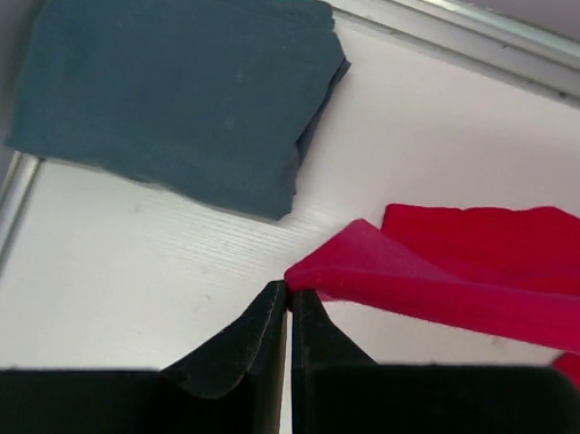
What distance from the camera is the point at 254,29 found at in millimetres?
403

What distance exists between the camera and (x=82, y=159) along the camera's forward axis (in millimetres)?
407

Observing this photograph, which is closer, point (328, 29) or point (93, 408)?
point (93, 408)

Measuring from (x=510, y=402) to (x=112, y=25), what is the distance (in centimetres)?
46.7

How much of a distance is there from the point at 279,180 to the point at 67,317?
0.252 metres

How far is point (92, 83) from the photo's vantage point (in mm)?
409

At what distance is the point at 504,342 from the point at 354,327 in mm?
150

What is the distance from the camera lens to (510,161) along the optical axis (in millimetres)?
453

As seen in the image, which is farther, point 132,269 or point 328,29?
point 132,269

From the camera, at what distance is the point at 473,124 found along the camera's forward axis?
1.501ft

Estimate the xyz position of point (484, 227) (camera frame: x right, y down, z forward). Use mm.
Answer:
(192, 10, 436)

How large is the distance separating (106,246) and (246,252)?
0.449 feet

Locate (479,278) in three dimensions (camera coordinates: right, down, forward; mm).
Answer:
(177, 57, 412)

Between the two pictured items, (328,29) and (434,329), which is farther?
(434,329)

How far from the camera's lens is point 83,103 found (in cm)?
40.6

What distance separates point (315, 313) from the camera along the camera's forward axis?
111 mm

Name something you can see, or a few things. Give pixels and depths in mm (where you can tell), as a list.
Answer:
- red cloth (497,289)
- folded blue-grey t-shirt (174,76): 401 mm

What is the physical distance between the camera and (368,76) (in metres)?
0.464
